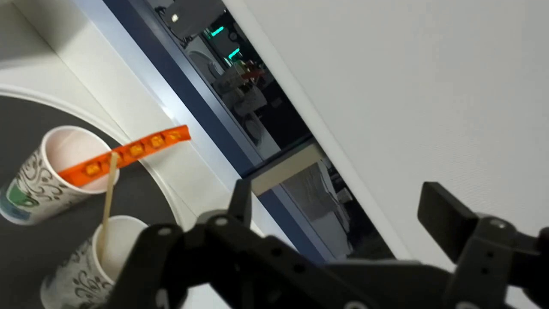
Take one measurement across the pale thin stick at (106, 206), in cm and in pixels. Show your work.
Physical size ≈ 13.2 cm
Edge pixels: (99, 260), (114, 151)
Size in the image = √((114 − 99)² + (260 − 151)²) = 110 px
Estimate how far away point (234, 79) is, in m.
1.30
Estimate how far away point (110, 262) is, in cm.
33.9
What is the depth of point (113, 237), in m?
0.35
